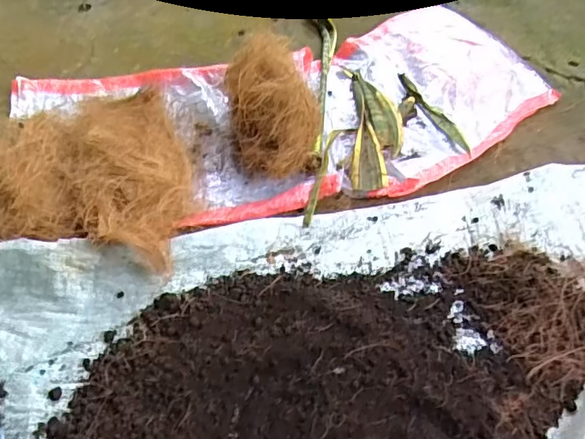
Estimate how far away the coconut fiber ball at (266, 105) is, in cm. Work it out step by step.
Endpoints: (261, 32), (283, 178)
Physical size ≈ 19.7 cm
Size in the image = √((283 − 261)² + (178 − 32)²) = 148 px
Focal length ≈ 520 px
Depth = focal length × physical size / size in the image = 520 × 19.7 / 148 = 69.2 cm
